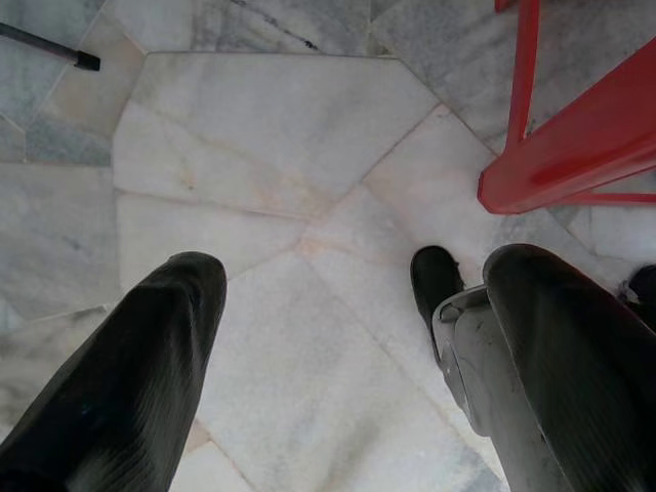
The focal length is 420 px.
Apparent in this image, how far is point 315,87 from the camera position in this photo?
2.130 ft

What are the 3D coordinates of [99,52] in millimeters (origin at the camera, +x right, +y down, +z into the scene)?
(-391, -327, 702)

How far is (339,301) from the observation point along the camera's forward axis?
652mm

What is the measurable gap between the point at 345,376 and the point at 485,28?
56.4 centimetres

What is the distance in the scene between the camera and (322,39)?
645 mm

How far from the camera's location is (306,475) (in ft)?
2.19

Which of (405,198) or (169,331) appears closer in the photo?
(169,331)

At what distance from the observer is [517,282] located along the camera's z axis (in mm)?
89

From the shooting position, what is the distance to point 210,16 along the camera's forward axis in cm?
66.9

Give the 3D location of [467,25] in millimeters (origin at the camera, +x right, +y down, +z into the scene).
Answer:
(202, -326, 612)

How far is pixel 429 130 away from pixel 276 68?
0.26 metres

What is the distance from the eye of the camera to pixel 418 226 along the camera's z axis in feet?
2.08

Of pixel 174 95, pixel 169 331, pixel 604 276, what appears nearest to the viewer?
pixel 169 331

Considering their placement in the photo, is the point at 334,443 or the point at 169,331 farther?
the point at 334,443

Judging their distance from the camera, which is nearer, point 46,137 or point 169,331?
point 169,331

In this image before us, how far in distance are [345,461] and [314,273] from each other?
30.2cm

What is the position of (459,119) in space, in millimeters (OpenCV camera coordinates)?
(191, -188, 620)

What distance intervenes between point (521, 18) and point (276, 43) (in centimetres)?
35.5

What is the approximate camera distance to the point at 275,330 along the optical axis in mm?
668

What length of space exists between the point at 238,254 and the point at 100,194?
268 millimetres

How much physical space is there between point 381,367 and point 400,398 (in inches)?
2.15

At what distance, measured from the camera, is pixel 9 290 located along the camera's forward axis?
0.75m

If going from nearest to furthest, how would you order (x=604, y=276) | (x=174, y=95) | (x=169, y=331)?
(x=169, y=331)
(x=604, y=276)
(x=174, y=95)
